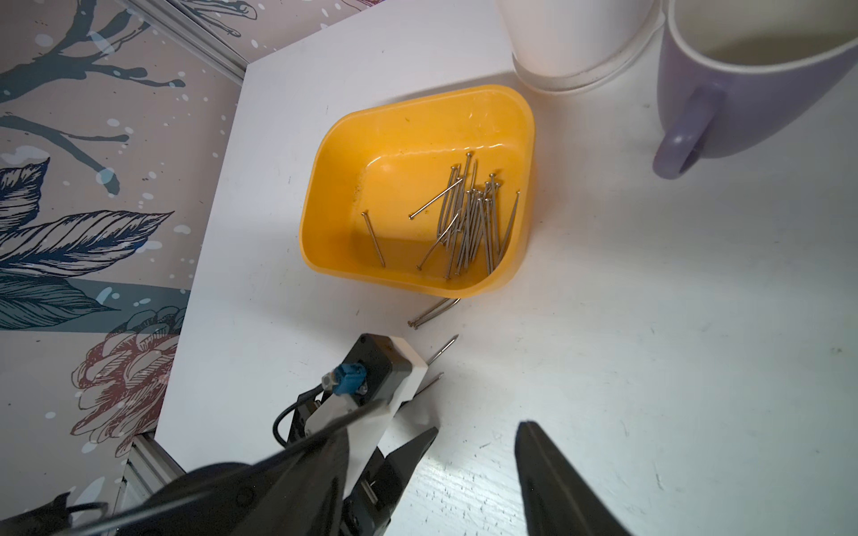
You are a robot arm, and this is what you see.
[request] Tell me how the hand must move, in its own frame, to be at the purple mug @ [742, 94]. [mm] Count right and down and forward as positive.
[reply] +147, -92, +100
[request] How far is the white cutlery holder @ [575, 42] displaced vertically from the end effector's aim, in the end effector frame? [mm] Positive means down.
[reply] -126
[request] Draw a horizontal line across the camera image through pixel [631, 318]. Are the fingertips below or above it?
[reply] below
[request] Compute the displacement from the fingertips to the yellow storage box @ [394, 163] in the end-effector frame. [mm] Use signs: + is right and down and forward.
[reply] -46, -28, +315
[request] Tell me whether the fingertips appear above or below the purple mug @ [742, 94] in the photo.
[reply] below
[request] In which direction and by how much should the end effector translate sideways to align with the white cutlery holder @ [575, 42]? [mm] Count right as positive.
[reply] +106
